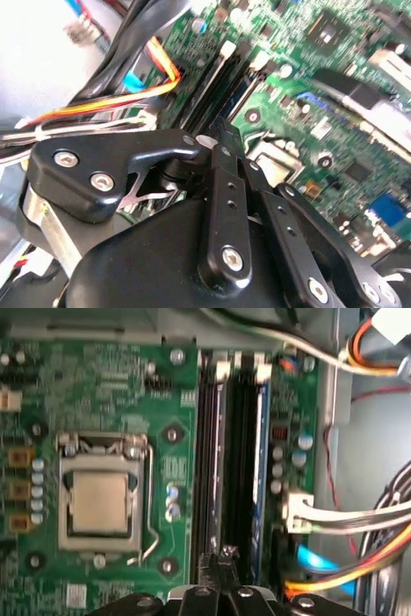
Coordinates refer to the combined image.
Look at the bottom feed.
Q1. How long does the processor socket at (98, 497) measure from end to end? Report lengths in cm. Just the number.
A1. 6.7

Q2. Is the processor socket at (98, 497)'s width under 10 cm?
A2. yes

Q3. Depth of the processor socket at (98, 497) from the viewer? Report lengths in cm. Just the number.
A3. 19.2

